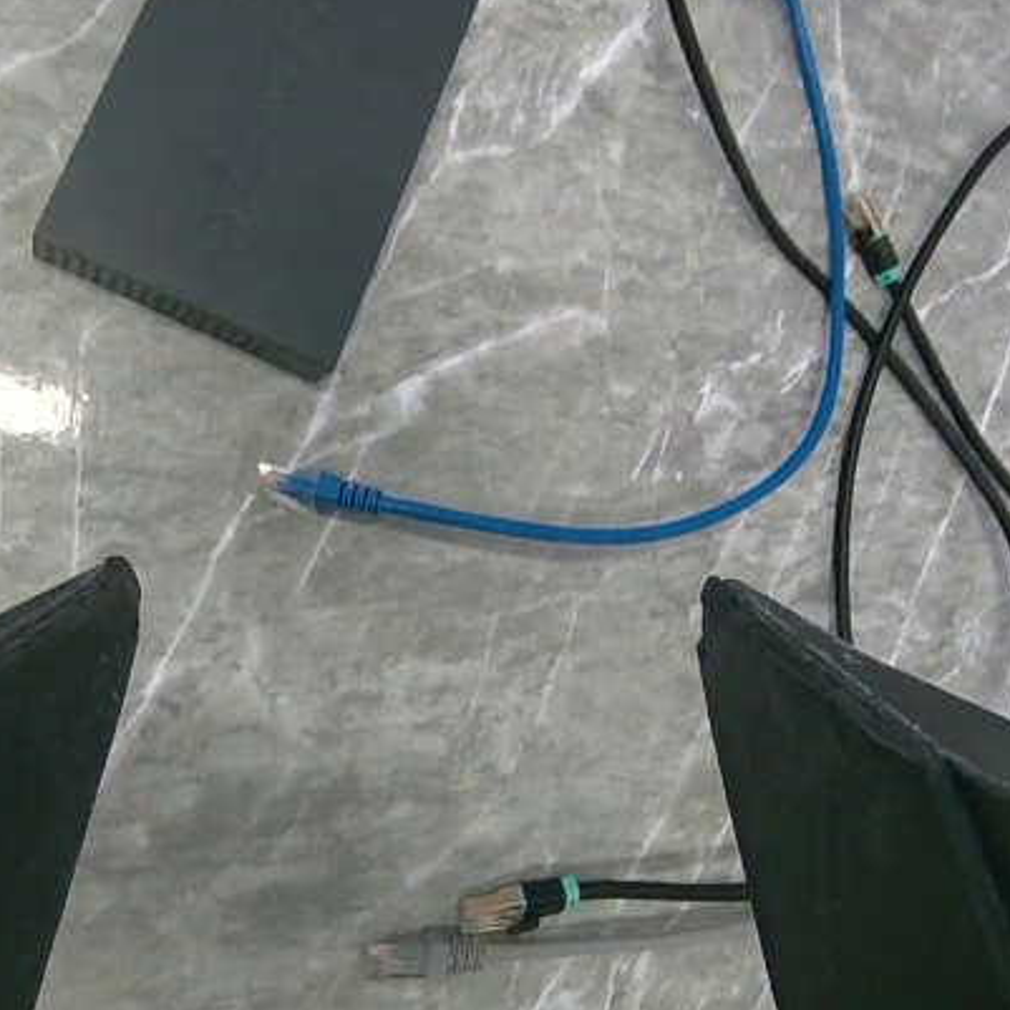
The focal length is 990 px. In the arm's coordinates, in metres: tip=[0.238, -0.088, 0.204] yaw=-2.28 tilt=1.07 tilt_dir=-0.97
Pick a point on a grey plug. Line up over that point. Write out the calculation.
Grey plug: at (416, 955)
Going straight down, the gripper lands at: (188, 598)
Error right in the picture ~ 0.083 m
Error up in the picture ~ -0.123 m
Picture right, in the arm's axes = (cos(yaw), sin(yaw)) = (cos(-2.28), sin(-2.28)) = (-0.651, -0.759)
Picture up, in the arm's axes = (-sin(yaw), cos(yaw)) = (0.759, -0.651)
Move = error right * picture right + error up * picture up = 0.083 * (-0.651, -0.759) + (-0.123) * (0.759, -0.651) = (-0.147, 0.017) m
Goal = tip + move = (0.238, -0.088) + (-0.147, 0.017) = (0.091, -0.071) m
Distance to move = sqrt((-0.147)**2 + 0.017**2) = 0.148 m
Lined up before the move (within 0.02 m)? 0.148 >= 0.02, so no
